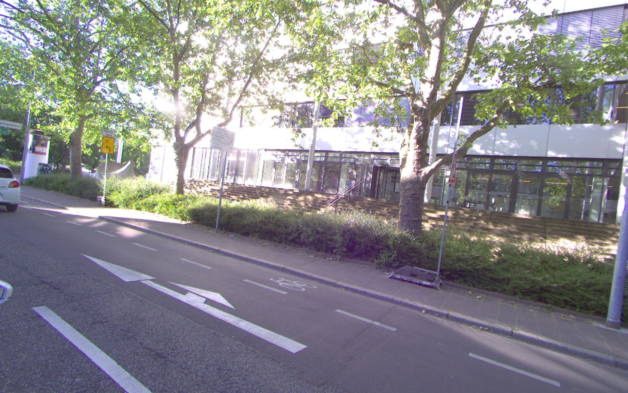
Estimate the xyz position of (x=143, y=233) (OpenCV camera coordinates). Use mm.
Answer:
(-5361, 855, 10044)

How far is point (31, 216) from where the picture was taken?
10.3 meters

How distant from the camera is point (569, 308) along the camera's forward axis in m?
6.36

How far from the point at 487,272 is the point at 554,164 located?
1842 cm

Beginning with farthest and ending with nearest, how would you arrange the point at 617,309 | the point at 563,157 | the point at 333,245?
the point at 563,157, the point at 333,245, the point at 617,309

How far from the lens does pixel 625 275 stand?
226 inches

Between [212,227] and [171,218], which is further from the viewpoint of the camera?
[171,218]

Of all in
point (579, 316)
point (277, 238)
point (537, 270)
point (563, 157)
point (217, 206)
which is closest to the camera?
point (579, 316)

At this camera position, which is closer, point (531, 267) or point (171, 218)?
point (531, 267)

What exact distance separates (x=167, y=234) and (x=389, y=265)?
22.4 ft

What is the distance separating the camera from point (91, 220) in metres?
11.4

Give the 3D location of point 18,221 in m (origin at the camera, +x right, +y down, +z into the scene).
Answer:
(-8.25, 0.43, 8.96)

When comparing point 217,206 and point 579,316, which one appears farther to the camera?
point 217,206

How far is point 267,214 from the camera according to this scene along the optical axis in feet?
37.5

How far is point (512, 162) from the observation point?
73.1ft

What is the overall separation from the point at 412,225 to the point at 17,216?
1168cm

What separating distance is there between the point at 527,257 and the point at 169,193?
579 inches

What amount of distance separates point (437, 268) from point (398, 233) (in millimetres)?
1342

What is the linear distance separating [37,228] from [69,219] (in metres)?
2.70

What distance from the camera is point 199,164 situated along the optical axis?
111 ft

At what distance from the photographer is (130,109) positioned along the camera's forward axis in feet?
70.1

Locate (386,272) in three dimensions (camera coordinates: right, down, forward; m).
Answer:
(1.77, 1.61, 8.06)

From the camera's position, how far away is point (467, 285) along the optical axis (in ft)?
24.1
